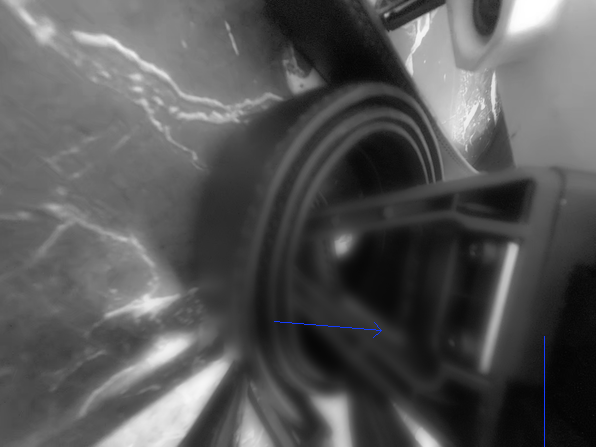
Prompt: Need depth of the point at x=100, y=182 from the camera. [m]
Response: 0.065m

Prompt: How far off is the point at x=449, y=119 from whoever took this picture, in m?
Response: 0.195m

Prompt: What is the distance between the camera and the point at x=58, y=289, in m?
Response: 0.064m

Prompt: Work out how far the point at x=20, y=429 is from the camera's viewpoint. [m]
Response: 0.065m

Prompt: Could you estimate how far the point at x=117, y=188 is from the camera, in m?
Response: 0.068m

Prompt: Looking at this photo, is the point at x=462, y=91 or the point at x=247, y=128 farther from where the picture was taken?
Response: the point at x=462, y=91

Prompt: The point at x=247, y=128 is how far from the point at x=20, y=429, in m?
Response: 0.100m

